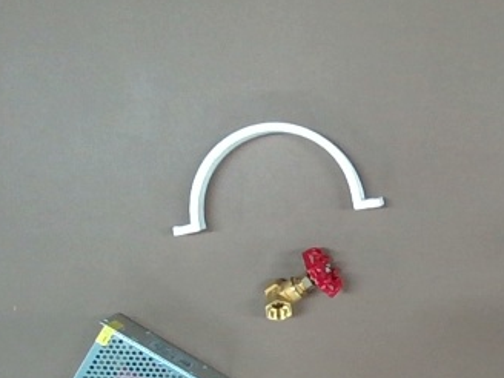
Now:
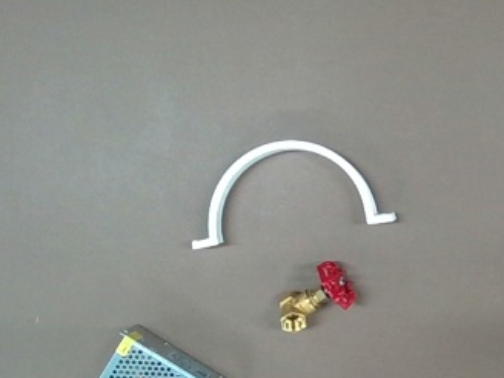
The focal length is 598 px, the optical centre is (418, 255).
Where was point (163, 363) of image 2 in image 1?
[145, 353]
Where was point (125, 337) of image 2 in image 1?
[105, 326]
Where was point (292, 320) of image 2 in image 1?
[277, 308]
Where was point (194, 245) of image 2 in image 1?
[175, 231]
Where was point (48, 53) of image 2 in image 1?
[19, 30]
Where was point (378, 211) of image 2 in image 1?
[365, 195]
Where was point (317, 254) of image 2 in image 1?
[302, 240]
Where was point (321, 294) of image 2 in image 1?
[307, 281]
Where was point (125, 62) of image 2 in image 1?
[100, 40]
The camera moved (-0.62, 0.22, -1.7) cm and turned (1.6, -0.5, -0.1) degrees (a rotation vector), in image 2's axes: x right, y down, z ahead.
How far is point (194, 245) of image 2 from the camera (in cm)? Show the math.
In image 1: (175, 231)
Lens distortion: small
Corrected for the turn = (175, 231) rotated by (-1.6, 0.5, 0.1) degrees = (181, 247)
Parallax in x = 181 - 194 = -13 px
Pixels from centre = 181 - 418 = -237 px
Depth = (focal length * move right - pixels from centre * move ahead) / parallax = (598 * (-0.62) - (-237) * (-1.7)) / (-13) = (-370.76 - 402.9) / (-13) = -773.66 / (-13) = 59.5 cm
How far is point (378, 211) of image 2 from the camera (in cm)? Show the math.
In image 1: (365, 195)
Lens distortion: small
Corrected for the turn = (365, 195) rotated by (-1.6, 0.5, 0.1) degrees = (370, 212)
Parallax in x = 370 - 378 = -8 px, too small to triangulate
Depth by eye ≈ 60.5 cm
